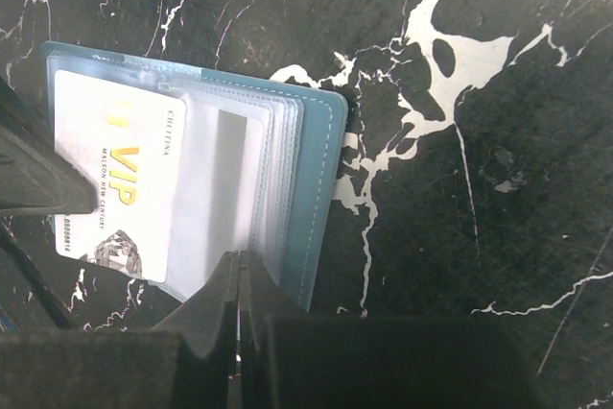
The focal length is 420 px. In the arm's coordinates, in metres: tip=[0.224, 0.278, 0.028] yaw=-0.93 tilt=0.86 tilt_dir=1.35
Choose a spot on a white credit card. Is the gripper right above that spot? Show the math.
White credit card: pixel (118, 122)
Where the gripper would land: (264, 246)
Offset right in the image ≈ -0.060 m
Offset up in the image ≈ 0.046 m
Image right, in the arm's axes = (cos(yaw), sin(yaw)) = (cos(-0.93), sin(-0.93)) = (0.598, -0.802)
Image up, in the arm's axes = (-sin(yaw), cos(yaw)) = (0.802, 0.598)
Move = offset right × image right + offset up × image up = -0.060 × (0.598, -0.802) + 0.046 × (0.802, 0.598) = (0.001, 0.076) m
Target = tip + move = (0.224, 0.278) + (0.001, 0.076) = (0.225, 0.354) m
Distance to move = √(0.001² + 0.076²) = 0.076 m
Lined up (within 0.02 m)? 0.076 ≥ 0.02, so no
